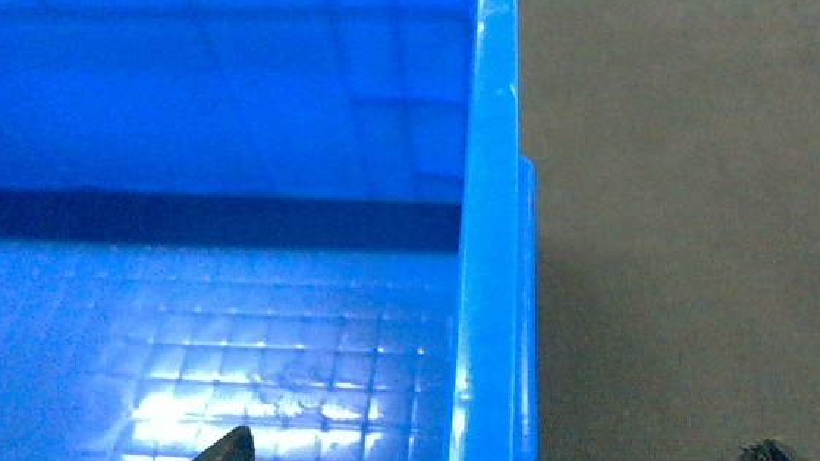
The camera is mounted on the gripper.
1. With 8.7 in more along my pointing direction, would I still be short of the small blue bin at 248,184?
yes
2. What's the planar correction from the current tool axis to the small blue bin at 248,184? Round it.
14 cm to the left, 5 cm down
